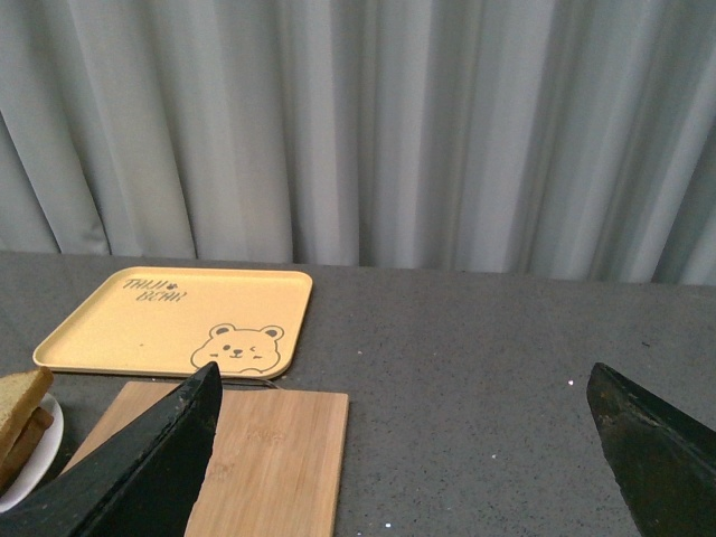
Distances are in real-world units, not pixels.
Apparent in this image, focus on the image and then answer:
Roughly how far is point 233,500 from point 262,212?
44.1cm

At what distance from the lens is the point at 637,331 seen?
22.63 inches

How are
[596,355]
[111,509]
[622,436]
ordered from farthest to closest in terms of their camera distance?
1. [596,355]
2. [622,436]
3. [111,509]

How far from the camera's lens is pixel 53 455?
0.39m

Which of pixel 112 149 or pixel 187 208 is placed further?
pixel 187 208

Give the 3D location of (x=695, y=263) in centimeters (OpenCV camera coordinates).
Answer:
(52.3, -1.6, 68.5)

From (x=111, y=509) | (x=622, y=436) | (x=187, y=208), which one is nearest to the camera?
(x=111, y=509)

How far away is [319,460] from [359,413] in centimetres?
8.2

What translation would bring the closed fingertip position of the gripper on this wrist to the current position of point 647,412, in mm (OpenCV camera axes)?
(45, 3, -20)

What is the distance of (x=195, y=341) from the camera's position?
0.56 m

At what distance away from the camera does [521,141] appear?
618mm

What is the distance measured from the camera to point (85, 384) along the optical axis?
1.630 feet

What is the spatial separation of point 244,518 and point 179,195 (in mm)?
504

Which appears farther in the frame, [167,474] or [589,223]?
[589,223]

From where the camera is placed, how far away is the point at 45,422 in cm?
40.4

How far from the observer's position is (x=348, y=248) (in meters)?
0.73

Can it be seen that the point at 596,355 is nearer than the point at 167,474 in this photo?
No

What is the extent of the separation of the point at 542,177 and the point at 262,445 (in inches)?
21.61

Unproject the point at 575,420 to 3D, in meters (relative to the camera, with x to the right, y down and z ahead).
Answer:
(0.220, 0.148, 0.449)

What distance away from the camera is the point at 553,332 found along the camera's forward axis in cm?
57.5

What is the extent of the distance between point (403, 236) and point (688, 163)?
40.7 centimetres

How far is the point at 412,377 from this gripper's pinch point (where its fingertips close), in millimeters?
416

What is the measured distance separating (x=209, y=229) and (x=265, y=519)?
496mm

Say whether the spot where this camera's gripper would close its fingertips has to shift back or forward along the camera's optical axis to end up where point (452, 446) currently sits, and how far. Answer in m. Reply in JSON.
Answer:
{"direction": "forward", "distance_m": 0.321}

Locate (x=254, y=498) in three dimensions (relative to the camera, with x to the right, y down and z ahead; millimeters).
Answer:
(-83, 179, 353)

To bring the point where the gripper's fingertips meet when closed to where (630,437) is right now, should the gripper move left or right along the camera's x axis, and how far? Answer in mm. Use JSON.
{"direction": "right", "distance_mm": 44}

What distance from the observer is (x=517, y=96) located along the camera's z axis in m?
0.59
